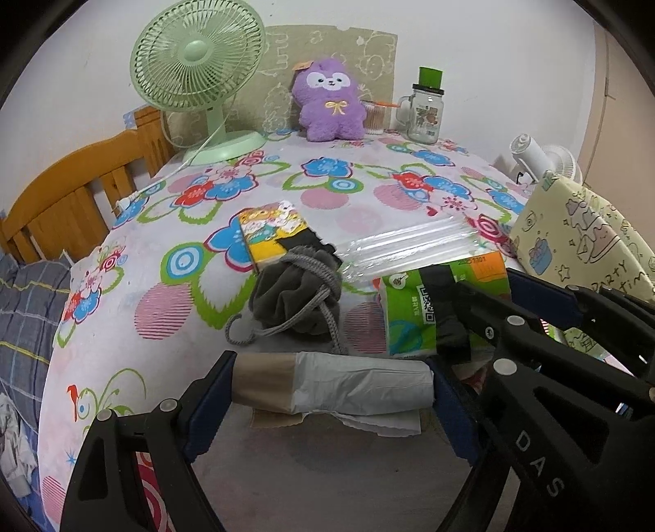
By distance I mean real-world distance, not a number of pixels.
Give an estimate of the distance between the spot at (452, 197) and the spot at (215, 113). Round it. Roughly 44 centimetres.
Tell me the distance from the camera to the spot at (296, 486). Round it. Roughly 9 centimetres.
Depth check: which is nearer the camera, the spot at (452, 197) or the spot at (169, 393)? The spot at (169, 393).
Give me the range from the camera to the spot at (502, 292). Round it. Roughly 11 centimetres.
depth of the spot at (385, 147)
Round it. Roughly 43 centimetres.
